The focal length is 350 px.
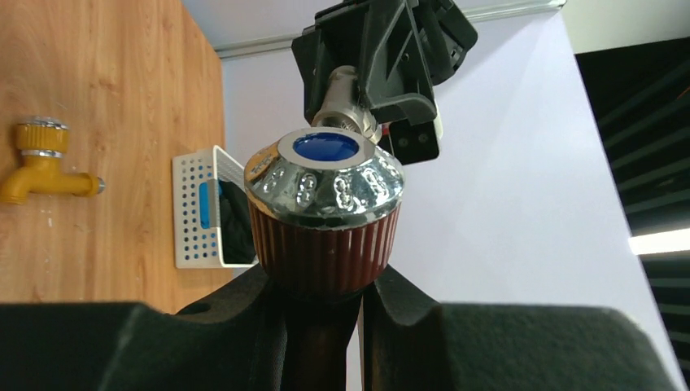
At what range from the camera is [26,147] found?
315 millimetres

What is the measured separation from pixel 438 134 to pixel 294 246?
268 millimetres

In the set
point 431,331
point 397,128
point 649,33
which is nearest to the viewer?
point 431,331

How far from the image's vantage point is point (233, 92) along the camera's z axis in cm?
94.4

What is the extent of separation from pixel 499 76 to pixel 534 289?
1.765 ft

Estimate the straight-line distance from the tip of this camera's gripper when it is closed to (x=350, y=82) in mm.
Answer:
88

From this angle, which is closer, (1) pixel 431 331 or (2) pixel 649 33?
(1) pixel 431 331

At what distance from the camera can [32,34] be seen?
0.360m

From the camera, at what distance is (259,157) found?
3.33 inches

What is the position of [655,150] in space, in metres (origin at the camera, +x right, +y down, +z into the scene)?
(1.776, -0.244, 1.959)

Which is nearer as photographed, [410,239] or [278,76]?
[410,239]

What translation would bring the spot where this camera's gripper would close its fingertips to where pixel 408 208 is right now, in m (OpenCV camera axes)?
(0.167, 0.016, 0.700)

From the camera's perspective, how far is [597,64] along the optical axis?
2098 mm

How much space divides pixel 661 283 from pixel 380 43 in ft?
8.255

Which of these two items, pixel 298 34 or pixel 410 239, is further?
pixel 298 34

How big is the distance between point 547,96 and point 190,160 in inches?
33.91

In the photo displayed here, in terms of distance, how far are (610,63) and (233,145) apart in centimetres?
231.8

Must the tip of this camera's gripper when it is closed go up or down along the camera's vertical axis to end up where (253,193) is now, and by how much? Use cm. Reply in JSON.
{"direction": "up", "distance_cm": 2.0}

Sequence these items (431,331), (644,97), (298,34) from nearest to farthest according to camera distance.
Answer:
(431,331)
(298,34)
(644,97)

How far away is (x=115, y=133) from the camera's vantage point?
46.7cm

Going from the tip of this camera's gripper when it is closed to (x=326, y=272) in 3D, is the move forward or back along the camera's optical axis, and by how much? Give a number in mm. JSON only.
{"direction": "back", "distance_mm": 67}

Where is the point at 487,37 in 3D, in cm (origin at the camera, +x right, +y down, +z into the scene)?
(39.4, -42.0, 93.7)

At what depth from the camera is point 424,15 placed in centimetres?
28.9

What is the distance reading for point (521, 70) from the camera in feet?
2.986

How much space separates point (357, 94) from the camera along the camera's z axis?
0.183 m

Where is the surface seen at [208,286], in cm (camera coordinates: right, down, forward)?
(-26.1, 18.2, 68.4)

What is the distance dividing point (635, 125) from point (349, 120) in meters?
2.602
